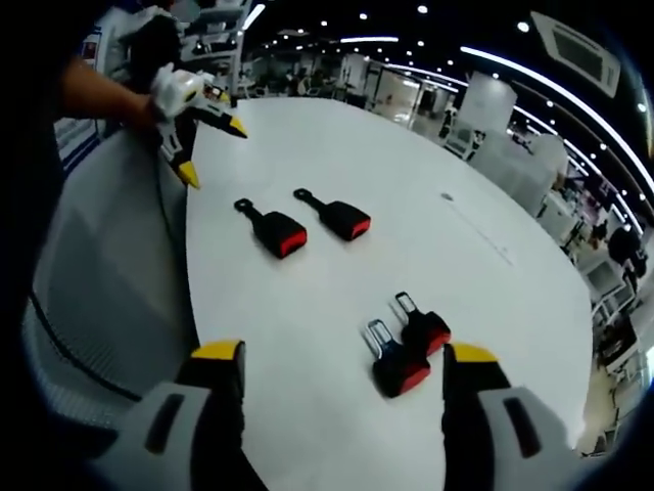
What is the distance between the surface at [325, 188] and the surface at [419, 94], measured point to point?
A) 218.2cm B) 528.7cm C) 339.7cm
B
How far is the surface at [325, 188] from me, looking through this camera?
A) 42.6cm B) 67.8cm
A
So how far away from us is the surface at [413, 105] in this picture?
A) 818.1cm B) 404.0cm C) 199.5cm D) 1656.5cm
B
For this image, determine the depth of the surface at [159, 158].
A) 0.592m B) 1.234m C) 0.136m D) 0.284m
D
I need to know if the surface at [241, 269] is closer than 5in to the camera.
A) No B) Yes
A
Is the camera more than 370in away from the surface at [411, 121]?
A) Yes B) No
B
